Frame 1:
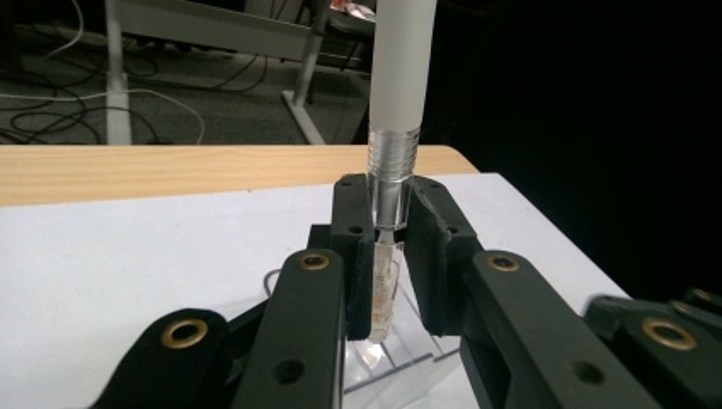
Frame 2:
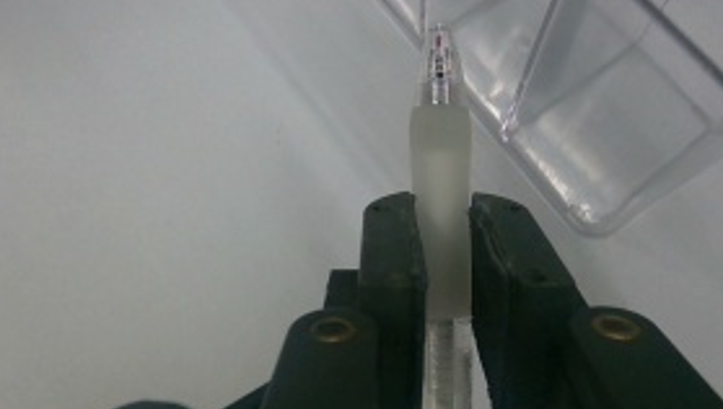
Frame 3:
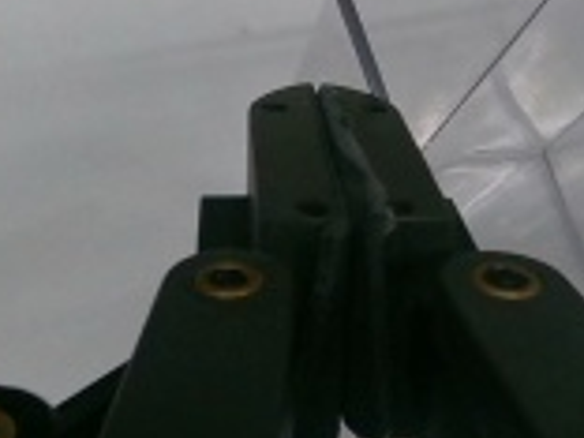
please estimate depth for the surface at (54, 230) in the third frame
188 mm from the camera.
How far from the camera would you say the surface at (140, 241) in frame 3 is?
The camera is 191 mm from the surface at (140, 241) in frame 3.
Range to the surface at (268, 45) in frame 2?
Somewhere near 190 mm.
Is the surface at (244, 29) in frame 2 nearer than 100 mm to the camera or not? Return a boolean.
false
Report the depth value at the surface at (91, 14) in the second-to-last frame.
Estimated at 200 mm.
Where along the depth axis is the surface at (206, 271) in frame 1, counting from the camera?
I'd estimate 273 mm.
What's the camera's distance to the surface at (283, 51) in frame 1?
Roughly 1590 mm from the viewpoint.
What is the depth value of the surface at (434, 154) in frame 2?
Depth: 85 mm.
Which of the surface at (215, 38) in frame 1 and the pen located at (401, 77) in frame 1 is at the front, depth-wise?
The pen located at (401, 77) in frame 1.
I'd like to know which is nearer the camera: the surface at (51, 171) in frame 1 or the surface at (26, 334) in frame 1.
The surface at (26, 334) in frame 1.
